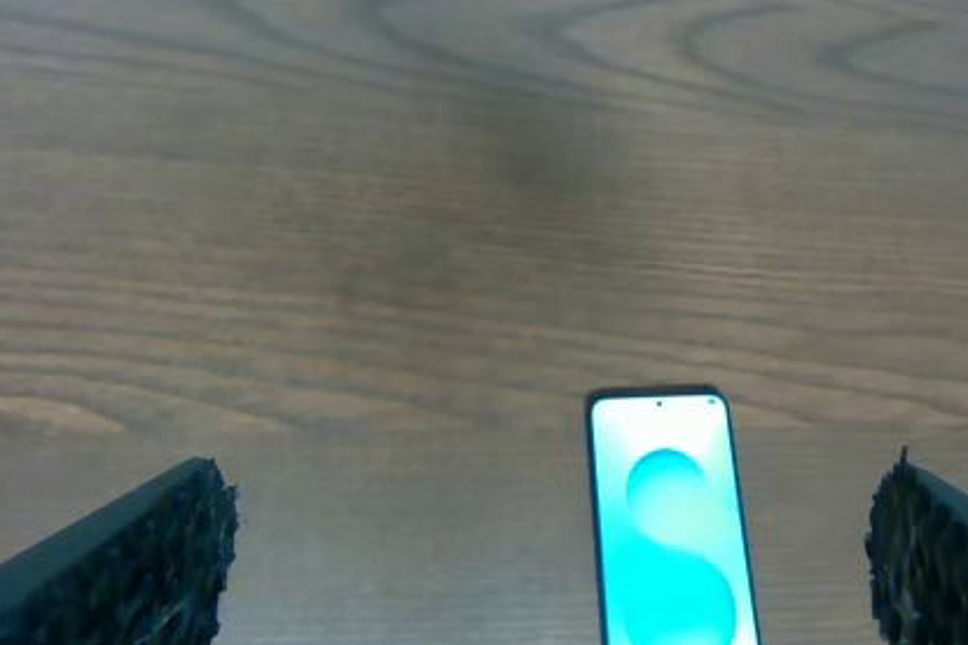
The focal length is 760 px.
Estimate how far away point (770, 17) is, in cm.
52.7
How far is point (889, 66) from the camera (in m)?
0.53
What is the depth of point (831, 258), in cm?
46.0
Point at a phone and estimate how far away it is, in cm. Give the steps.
Location: (665, 484)
Endpoints: (595, 529), (742, 517)
Size in the image = sqrt((742 - 595)**2 + (529 - 517)**2) = 147 px
Real size ~ 7.6 cm
Depth = focal length * real size / size in the image = 760 * 7.6 / 147 = 39.3 cm
